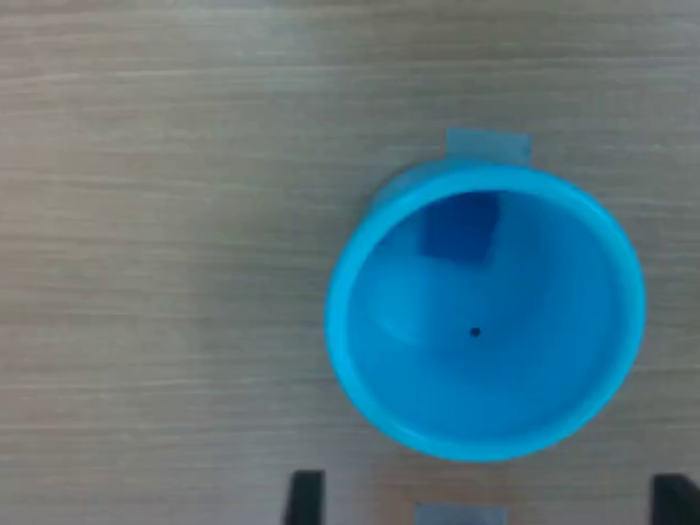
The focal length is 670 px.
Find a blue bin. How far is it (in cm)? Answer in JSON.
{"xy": [487, 324], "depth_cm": 28.6}
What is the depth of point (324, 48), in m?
0.255
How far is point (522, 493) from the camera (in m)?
0.317
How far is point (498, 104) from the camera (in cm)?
26.1
